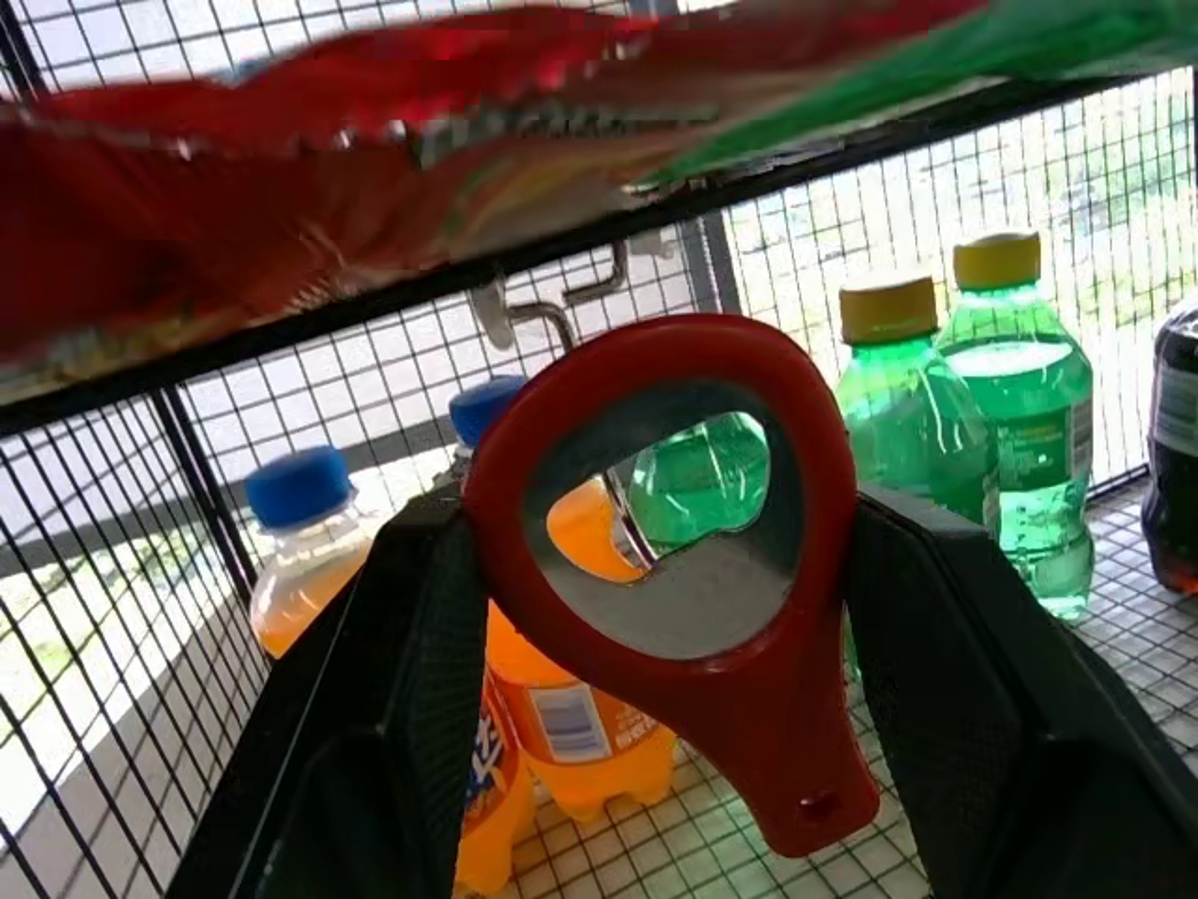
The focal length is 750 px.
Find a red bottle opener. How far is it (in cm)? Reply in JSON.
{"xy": [798, 748], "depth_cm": 9.9}
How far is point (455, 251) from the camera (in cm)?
7.9
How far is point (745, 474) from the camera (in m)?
0.236
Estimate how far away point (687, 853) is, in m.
0.248
